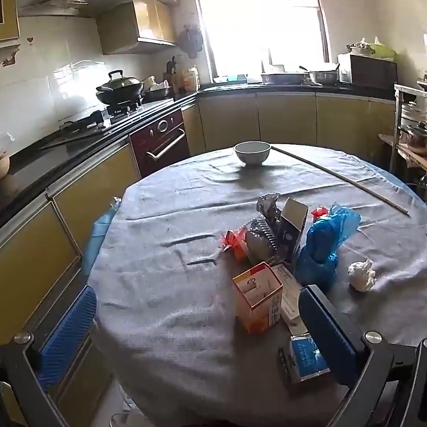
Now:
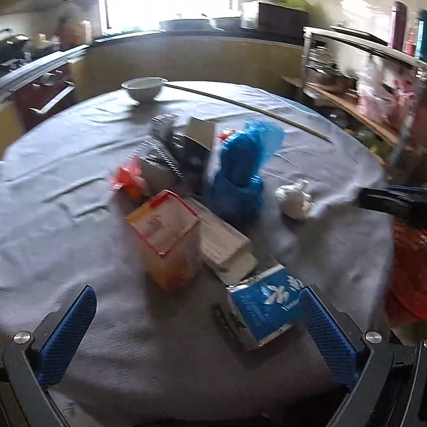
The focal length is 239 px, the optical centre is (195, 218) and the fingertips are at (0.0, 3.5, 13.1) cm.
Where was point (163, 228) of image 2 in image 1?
[256, 288]
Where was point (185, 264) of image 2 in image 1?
[266, 316]
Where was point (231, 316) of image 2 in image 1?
[288, 357]
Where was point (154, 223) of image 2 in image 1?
[251, 284]
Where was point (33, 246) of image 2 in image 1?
[148, 280]
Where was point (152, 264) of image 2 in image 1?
[242, 312]
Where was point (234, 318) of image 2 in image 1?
[290, 358]
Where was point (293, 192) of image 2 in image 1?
[360, 269]
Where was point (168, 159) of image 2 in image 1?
[268, 232]
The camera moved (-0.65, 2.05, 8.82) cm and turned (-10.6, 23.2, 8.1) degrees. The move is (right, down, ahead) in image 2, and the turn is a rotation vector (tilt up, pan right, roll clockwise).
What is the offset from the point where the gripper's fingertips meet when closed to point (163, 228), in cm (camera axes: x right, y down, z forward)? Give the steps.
In image 1: (256, 288)
Lens distortion: too large to triangulate
Depth ≈ 18.8 cm
Right of the camera = (x - centre x) · depth / focal length = (163 - 195) · 18.8 / 239 = -2.5 cm
Down from the camera = (y - centre y) · depth / focal length = (228 - 218) · 18.8 / 239 = 0.8 cm
From the fingertips = (right, down, depth) - fingertips = (-2.5, 0.8, 18.8) - (0.0, 3.5, 13.1) = (-2.5, -2.7, 5.7) cm
Between the fingers? no
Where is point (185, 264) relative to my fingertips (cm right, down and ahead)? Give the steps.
In image 1: (266, 316)
Lens distortion: too large to triangulate
Depth ≈ 21.3 cm
Right of the camera = (x - centre x) · depth / focal length = (185 - 195) · 21.3 / 239 = -0.9 cm
Down from the camera = (y - centre y) · depth / focal length = (264 - 218) · 21.3 / 239 = 4.1 cm
From the fingertips = (right, down, depth) - fingertips = (-0.9, 4.1, 21.3) - (0.0, 3.5, 13.1) = (-0.9, 0.6, 8.2) cm
Between the fingers? no
